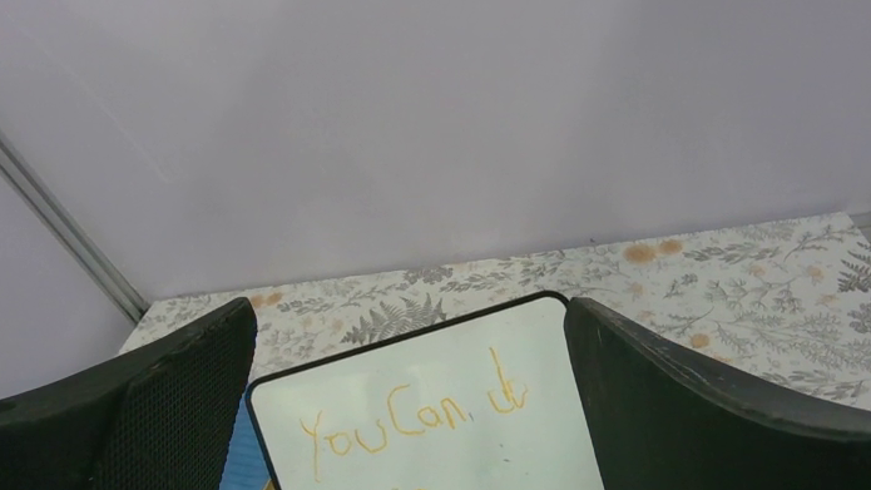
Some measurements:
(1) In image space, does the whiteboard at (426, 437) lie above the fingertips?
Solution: No
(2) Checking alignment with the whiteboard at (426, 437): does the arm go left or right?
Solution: Right
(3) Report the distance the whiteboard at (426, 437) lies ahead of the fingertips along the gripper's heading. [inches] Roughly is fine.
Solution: Around 3 inches
